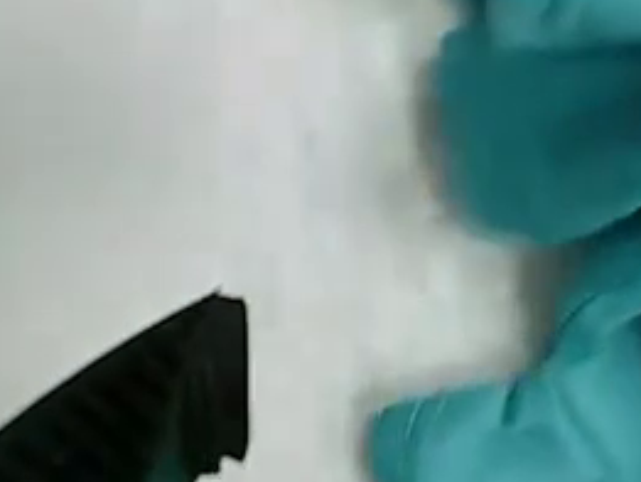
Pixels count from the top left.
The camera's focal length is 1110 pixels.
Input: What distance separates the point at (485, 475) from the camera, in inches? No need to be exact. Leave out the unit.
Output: 11
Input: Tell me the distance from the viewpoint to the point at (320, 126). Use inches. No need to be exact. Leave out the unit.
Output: 11
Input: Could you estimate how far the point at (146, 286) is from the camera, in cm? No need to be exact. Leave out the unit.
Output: 29
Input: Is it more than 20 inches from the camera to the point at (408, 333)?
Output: no
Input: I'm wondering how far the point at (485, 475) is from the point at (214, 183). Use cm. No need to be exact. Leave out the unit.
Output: 10
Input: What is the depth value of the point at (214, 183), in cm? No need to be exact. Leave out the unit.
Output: 28
